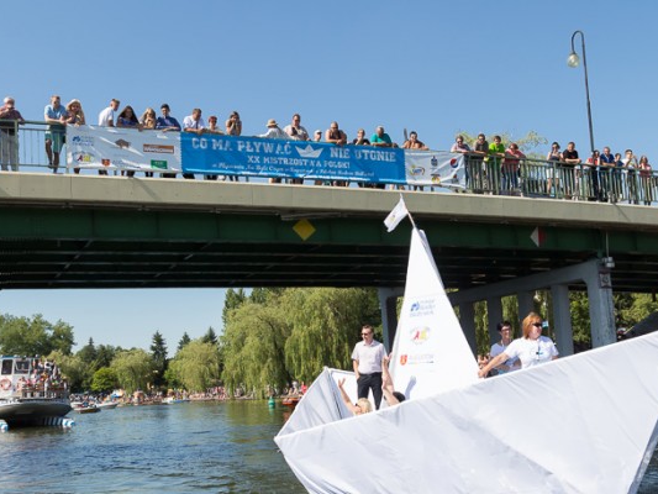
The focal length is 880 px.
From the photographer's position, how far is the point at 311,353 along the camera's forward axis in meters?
49.3

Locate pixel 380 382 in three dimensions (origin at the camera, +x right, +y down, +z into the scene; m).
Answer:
(0.77, 2.00, 13.02)

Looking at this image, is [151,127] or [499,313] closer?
[151,127]

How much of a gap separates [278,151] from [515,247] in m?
8.31

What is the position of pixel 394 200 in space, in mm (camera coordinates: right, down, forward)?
(1708, -1208, 22999)

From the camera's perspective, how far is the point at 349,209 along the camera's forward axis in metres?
22.4

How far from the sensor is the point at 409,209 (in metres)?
23.1

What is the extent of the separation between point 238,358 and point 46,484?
146 ft

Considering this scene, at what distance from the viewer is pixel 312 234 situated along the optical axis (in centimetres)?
2333

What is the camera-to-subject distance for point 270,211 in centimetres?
2211

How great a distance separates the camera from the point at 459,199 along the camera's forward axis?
78.2 feet

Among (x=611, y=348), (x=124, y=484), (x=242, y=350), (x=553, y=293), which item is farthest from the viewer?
(x=242, y=350)

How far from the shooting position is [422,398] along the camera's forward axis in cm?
926

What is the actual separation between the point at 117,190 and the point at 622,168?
599 inches

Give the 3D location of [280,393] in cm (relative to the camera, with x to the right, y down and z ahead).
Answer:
(-321, 977, 5894)

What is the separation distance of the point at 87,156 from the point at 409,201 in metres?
8.29

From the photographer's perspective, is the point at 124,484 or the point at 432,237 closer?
the point at 124,484

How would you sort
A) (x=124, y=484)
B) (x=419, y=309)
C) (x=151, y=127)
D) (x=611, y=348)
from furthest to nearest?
(x=151, y=127)
(x=124, y=484)
(x=419, y=309)
(x=611, y=348)

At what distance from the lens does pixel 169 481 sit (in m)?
17.3

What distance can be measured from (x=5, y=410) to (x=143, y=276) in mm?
24365

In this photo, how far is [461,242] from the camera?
2521cm

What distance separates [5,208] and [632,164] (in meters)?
18.8
